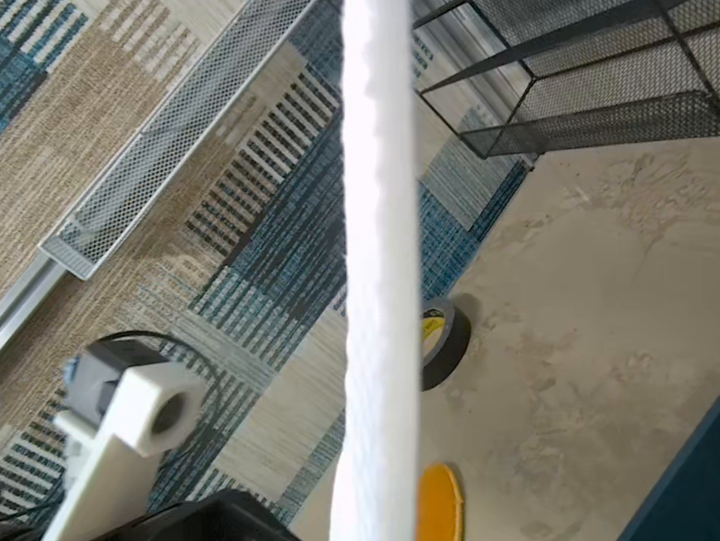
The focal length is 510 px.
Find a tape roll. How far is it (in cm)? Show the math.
Location: (442, 322)
Endpoints: (446, 298), (446, 377)
Apparent span = 377 - 298 = 79 px
Physical span ≈ 8.9 cm
Depth = focal length × physical span / apparent span = 510 × 8.9 / 79 = 57.5 cm
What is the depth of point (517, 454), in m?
0.437
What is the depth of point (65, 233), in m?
0.526
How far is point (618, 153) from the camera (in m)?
0.579
